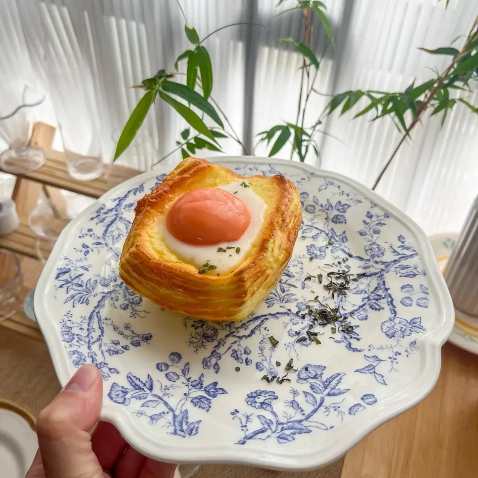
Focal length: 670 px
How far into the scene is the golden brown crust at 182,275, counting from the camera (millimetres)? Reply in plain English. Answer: The golden brown crust at 182,275 is at a depth of 345 mm.
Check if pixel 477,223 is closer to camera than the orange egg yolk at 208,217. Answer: Nope.
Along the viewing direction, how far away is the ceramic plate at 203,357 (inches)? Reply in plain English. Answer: The ceramic plate at 203,357 sits 14.2 in from the camera.
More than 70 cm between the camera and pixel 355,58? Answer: Nope.
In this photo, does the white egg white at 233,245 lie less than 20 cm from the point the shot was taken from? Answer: Nope.
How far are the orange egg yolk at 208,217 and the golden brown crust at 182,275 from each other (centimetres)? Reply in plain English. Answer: The segment joining the orange egg yolk at 208,217 and the golden brown crust at 182,275 has a length of 3.7 cm.
